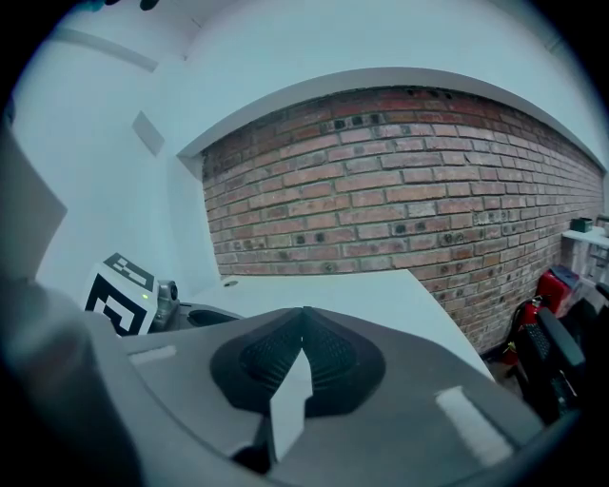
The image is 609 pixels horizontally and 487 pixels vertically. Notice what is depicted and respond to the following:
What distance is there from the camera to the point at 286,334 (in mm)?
85

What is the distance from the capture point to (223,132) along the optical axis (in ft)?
1.603

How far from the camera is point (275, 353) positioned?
7.4 centimetres

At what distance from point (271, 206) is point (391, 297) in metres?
0.523

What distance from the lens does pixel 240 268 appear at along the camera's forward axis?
67.3 cm

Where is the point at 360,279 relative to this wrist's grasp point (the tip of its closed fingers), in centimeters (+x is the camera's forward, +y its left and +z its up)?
(36.2, -19.7, -7.7)

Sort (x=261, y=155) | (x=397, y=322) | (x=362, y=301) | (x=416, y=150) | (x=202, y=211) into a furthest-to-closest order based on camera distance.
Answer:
(x=202, y=211) > (x=261, y=155) > (x=416, y=150) > (x=362, y=301) > (x=397, y=322)

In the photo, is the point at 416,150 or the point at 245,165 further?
the point at 245,165

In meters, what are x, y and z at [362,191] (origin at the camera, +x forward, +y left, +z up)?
(0.465, -0.198, 0.174)

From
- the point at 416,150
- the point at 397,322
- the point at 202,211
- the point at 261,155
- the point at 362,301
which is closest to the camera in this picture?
the point at 397,322

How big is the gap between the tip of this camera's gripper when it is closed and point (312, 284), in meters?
0.403

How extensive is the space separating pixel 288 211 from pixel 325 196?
0.154 meters

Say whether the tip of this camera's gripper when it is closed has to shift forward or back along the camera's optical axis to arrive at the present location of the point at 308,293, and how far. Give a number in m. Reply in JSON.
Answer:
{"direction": "forward", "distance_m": 0.337}

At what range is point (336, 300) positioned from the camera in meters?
0.379

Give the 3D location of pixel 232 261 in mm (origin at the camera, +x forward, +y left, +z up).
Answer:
(680, 366, -99)

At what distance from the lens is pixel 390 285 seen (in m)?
0.384

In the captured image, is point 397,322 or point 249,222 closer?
point 397,322

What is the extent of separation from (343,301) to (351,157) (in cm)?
47.2

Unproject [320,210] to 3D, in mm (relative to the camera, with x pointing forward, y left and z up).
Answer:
(517, -56, 113)

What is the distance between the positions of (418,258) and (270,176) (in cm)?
65.0

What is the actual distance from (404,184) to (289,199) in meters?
0.424

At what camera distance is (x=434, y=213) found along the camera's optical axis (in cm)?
40.2

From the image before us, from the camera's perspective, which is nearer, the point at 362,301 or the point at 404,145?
the point at 362,301

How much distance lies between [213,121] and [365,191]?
65.3cm

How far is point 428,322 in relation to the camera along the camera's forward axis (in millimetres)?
208

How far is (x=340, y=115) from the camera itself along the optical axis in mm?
429

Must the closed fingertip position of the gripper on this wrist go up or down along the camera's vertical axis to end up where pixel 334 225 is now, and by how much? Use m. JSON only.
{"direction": "up", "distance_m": 0.110}
